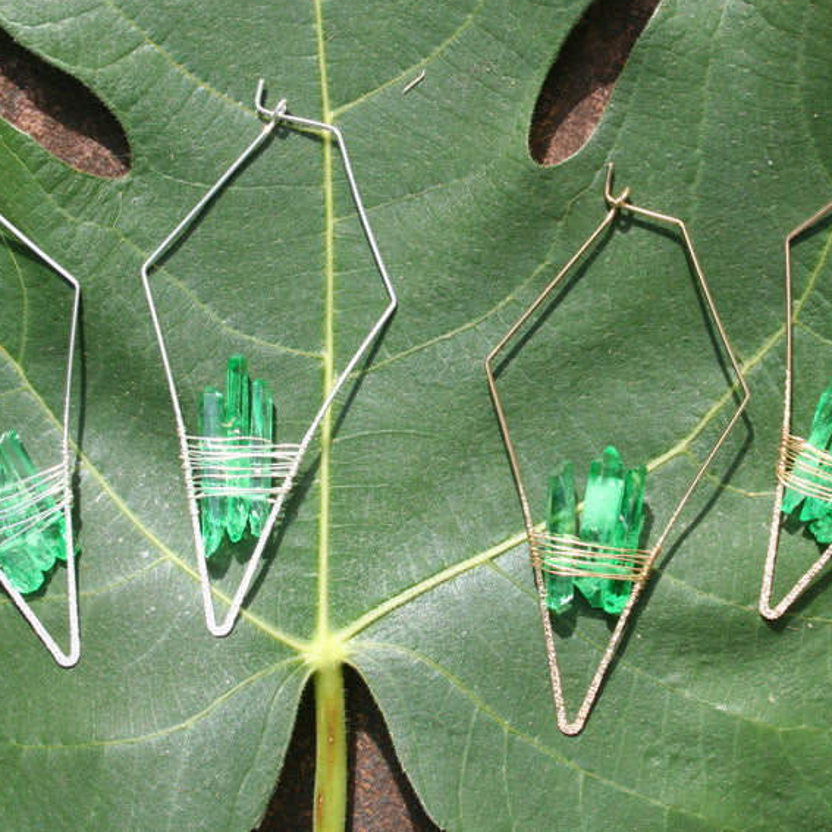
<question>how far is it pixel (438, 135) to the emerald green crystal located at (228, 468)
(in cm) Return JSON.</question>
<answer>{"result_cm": 5.1}</answer>
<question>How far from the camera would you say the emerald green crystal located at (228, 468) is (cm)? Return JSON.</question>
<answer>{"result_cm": 18.7}</answer>
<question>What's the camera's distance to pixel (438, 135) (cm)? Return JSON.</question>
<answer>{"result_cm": 18.7}</answer>
